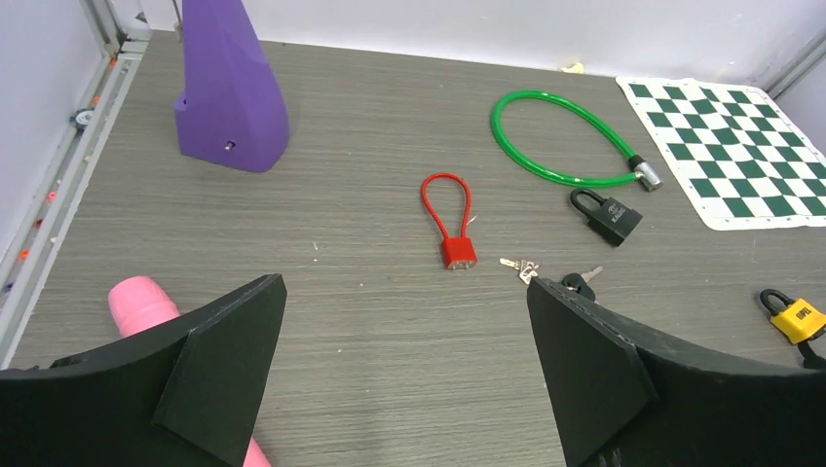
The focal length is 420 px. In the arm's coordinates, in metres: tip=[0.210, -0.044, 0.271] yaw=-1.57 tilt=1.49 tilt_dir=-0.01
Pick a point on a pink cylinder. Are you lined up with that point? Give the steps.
Pink cylinder: pixel (141, 306)
Spot straight below the gripper: (357, 430)
Error right in the picture ≈ -0.189 m
Error up in the picture ≈ 0.082 m
Picture right, in the arm's axes = (cos(yaw), sin(yaw)) = (cos(-1.57), sin(-1.57)) = (0.001, -1.000)
Picture up, in the arm's axes = (-sin(yaw), cos(yaw)) = (1.000, 0.001)
Move = error right × picture right + error up × picture up = -0.189 × (0.001, -1.000) + 0.082 × (1.000, 0.001) = (0.082, 0.189) m
Goal = tip + move = (0.210, -0.044) + (0.082, 0.189) = (0.292, 0.145) m
Length of the move = √(0.082² + 0.189²) = 0.206 m
Lined up (within 0.02 m)? 0.206 ≥ 0.02, so no
